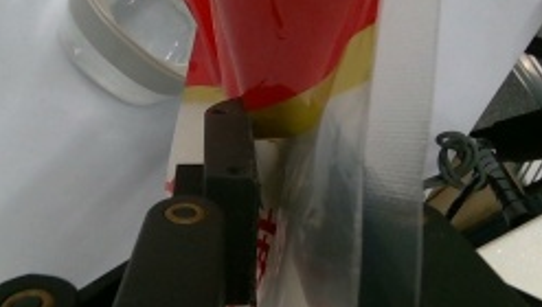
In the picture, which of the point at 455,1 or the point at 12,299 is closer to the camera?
the point at 12,299

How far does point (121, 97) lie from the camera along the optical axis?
263 millimetres

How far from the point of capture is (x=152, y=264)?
66 mm

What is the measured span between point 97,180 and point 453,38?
292 millimetres

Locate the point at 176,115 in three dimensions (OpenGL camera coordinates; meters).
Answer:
(-0.057, 0.023, -0.282)

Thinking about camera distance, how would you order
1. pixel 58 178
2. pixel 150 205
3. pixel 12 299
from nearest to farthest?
1. pixel 12 299
2. pixel 58 178
3. pixel 150 205

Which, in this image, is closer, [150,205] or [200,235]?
[200,235]

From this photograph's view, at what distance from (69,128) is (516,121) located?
0.51 m

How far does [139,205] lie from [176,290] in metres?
0.22

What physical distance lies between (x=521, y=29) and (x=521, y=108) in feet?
4.14

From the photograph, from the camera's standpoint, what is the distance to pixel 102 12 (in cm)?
16.3

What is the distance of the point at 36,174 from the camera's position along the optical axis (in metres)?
0.24

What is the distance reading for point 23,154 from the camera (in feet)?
0.79

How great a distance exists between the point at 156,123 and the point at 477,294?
9.23 inches

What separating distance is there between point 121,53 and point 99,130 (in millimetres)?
93

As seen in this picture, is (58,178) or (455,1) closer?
(58,178)

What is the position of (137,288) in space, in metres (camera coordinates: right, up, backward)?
(-0.018, -0.018, -0.061)

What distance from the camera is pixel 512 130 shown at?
583 mm

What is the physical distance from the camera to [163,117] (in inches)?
10.95

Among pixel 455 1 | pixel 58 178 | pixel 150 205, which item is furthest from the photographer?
pixel 455 1

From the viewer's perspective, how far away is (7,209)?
238 millimetres

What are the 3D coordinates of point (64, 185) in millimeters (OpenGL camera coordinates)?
(-114, -18, -252)

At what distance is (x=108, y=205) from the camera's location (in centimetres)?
26.4
